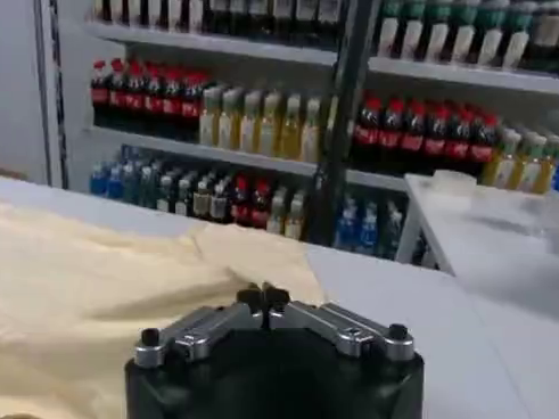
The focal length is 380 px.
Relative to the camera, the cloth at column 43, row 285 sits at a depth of 387 millimetres.
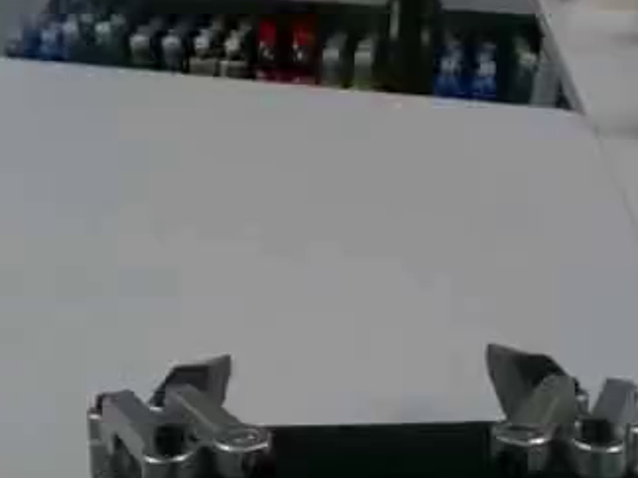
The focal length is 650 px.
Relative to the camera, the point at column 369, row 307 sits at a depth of 374 millimetres.
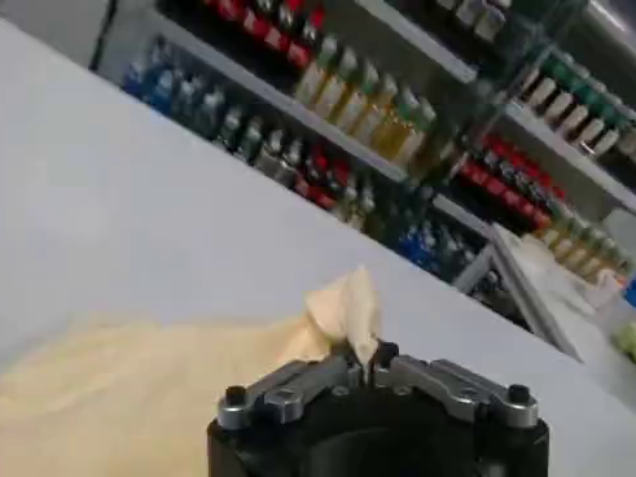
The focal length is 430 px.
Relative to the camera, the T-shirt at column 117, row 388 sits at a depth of 255 millimetres.
